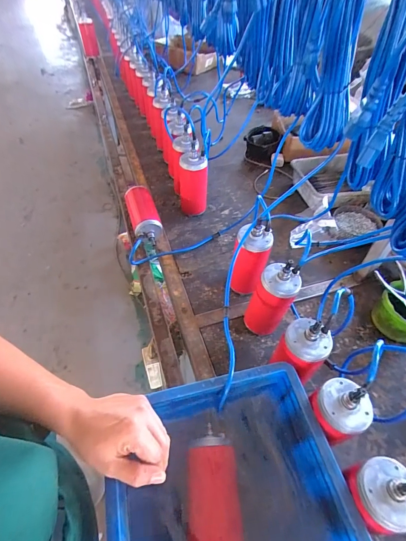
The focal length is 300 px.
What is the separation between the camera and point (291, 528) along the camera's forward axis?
1.334ft

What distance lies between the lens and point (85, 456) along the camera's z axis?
0.35 m

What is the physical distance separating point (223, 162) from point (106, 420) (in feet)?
2.99

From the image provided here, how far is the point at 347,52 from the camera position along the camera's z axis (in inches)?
18.37

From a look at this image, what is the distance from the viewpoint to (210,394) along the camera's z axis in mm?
476

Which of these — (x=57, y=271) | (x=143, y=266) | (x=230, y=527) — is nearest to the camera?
(x=230, y=527)

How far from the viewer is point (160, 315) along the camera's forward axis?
688mm

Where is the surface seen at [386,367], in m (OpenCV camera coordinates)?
(0.385, 0.204, 0.636)

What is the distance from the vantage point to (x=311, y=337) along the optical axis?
18.87 inches

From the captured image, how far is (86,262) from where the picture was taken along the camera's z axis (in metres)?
1.79

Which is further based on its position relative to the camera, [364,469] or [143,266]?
[143,266]

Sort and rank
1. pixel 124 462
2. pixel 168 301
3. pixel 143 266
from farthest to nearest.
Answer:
pixel 168 301 → pixel 143 266 → pixel 124 462

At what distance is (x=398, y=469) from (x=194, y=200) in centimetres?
83.2

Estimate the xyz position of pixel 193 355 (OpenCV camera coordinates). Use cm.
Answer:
(-2.1, 18.2, 64.9)

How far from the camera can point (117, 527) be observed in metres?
0.35

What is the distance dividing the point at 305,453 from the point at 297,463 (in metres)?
0.02

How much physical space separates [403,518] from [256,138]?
3.391ft

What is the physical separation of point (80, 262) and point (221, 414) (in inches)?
59.72

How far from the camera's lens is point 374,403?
0.60 m

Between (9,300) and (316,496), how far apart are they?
1.70m

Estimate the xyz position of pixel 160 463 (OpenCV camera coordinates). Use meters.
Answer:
(-0.050, 0.228, 0.356)

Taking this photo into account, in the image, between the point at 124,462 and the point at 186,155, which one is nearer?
the point at 124,462

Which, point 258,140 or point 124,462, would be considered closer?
point 124,462
